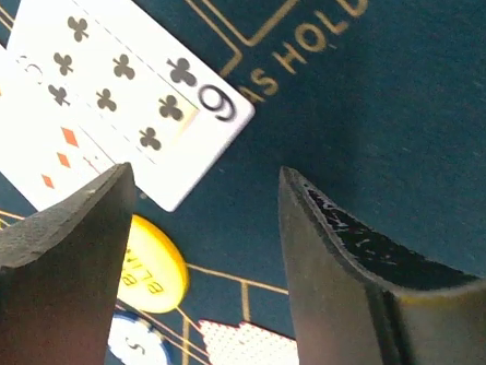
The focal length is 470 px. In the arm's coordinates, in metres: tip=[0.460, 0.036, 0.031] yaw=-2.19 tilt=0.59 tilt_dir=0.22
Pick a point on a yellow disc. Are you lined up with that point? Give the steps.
Yellow disc: pixel (153, 278)
Spot straight below the gripper: (224, 158)
Offset right in the image ≈ -0.029 m
Offset up in the image ≈ -0.063 m
Image right, in the arm's axes = (cos(yaw), sin(yaw)) = (cos(-2.19), sin(-2.19)) = (-0.580, -0.814)
Image up, in the arm's axes = (-sin(yaw), cos(yaw)) = (0.814, -0.580)
Move = offset right × image right + offset up × image up = -0.029 × (-0.580, -0.814) + (-0.063) × (0.814, -0.580) = (-0.034, 0.060) m
Goal = tip + move = (0.460, 0.036) + (-0.034, 0.060) = (0.426, 0.096) m
Length of the move = √((-0.034)² + 0.060²) = 0.069 m
Lined up (within 0.02 m)? 0.069 ≥ 0.02, so no
